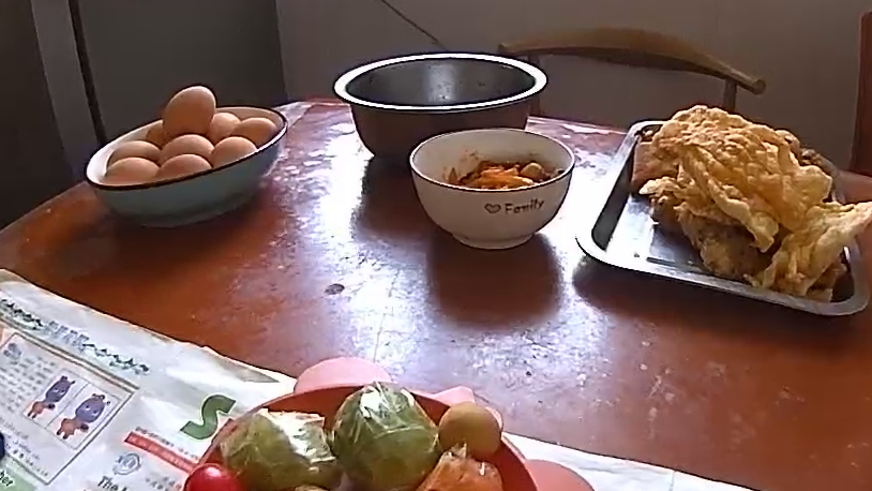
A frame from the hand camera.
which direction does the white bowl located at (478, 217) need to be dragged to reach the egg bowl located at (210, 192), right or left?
left
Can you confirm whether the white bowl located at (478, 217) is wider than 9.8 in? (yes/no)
no
